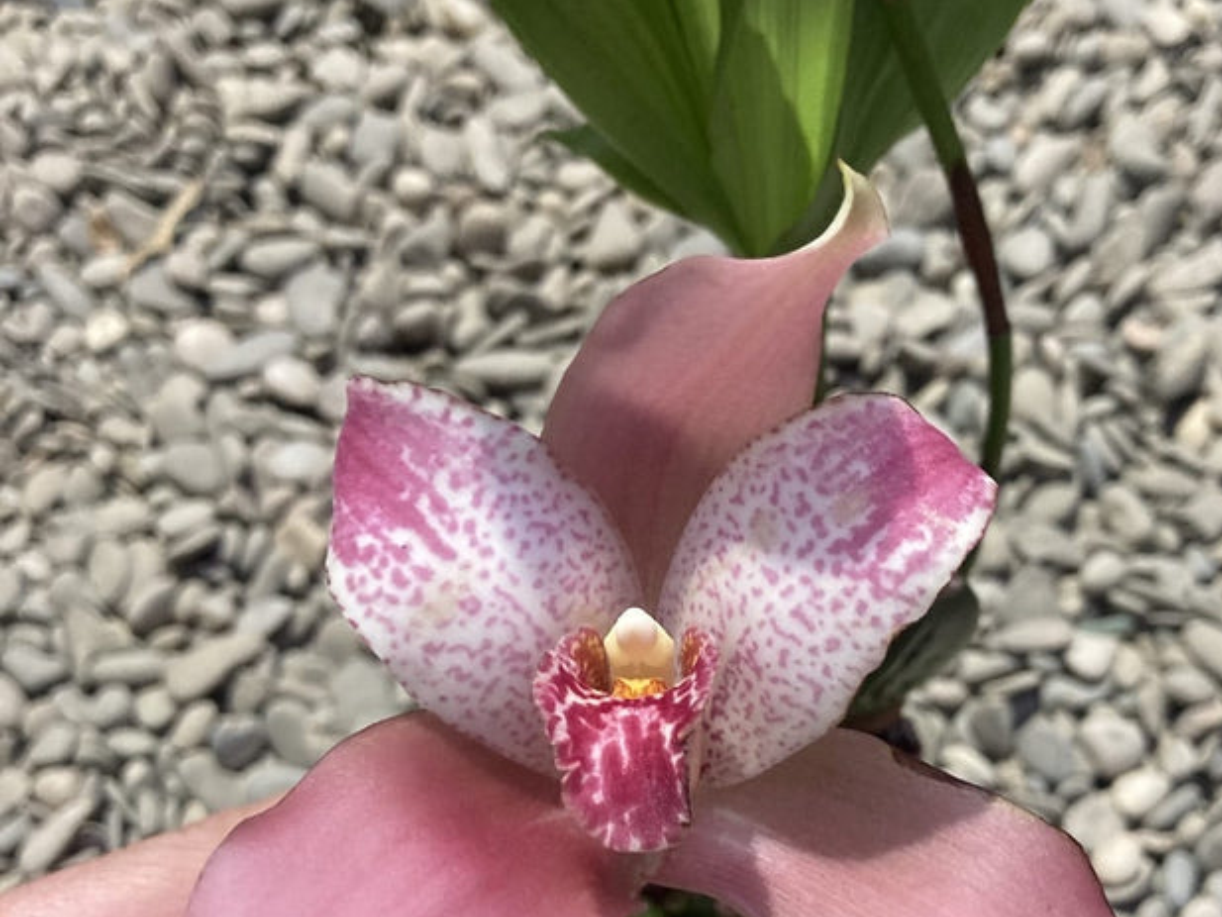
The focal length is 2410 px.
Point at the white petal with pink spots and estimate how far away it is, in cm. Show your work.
Position in the image: (816, 567)
Endpoints: (706, 777), (916, 412)
Apparent span = sqrt((916 - 706)**2 + (777 - 412)**2) = 421 px
Physical span ~ 4.8 cm
Distance from the camera = focal length * physical span / apparent span = 2410 * 4.8 / 421 = 27.5 cm
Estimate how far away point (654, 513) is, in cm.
29.9
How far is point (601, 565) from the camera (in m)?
0.288
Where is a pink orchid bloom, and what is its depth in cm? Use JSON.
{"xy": [642, 765], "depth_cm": 27.0}
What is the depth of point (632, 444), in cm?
29.2
